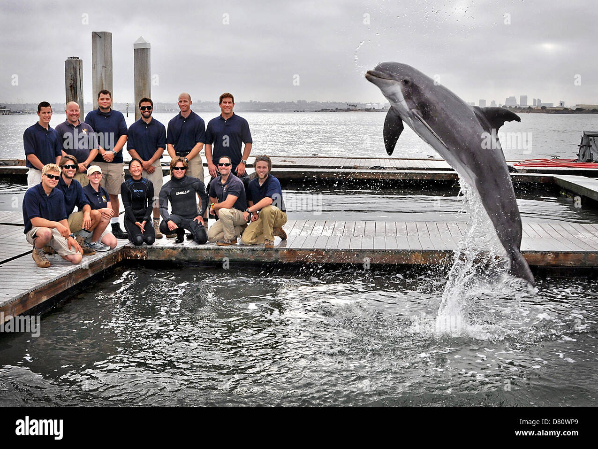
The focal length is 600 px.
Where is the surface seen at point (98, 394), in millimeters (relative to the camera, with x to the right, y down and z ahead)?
(-1524, 1287, 4561)

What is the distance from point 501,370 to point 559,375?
1.50ft

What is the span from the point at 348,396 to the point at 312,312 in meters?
1.85

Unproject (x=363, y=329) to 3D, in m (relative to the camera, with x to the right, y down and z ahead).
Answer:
(0.63, 1.02, 5.90)

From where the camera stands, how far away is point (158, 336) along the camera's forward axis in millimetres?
5726

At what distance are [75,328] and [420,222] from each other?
19.1 feet

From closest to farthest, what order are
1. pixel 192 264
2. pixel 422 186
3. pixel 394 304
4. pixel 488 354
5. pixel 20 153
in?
pixel 488 354
pixel 394 304
pixel 192 264
pixel 422 186
pixel 20 153

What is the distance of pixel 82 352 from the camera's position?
537 centimetres

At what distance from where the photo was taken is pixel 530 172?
58.2 ft

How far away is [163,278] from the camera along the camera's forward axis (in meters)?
7.63

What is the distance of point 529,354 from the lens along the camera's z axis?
17.6ft

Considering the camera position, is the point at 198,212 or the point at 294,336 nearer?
the point at 294,336

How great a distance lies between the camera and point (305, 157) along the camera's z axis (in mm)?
21751

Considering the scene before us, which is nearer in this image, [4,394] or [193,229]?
[4,394]

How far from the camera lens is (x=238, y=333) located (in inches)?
228

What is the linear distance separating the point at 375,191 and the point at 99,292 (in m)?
10.1

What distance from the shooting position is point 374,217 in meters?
12.3

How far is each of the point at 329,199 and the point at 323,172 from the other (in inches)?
93.1

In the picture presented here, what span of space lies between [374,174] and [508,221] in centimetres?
1100

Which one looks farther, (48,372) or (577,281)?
(577,281)

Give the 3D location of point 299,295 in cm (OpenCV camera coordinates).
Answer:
(1, 82, 695)
